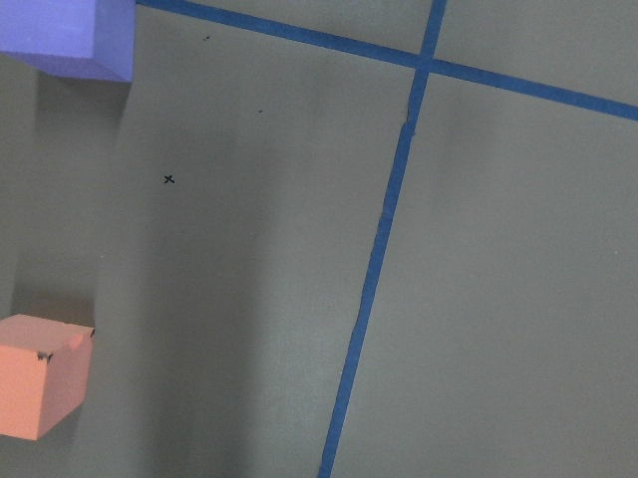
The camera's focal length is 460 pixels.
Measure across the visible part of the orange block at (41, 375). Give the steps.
True size ≈ 8.8 cm
Opposite edges: (35, 440), (48, 320)
Apparent size = √((48 - 35)² + (440 - 320)²) = 121 px
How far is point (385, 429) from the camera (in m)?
0.364
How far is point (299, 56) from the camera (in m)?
0.338
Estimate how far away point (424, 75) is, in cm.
34.0
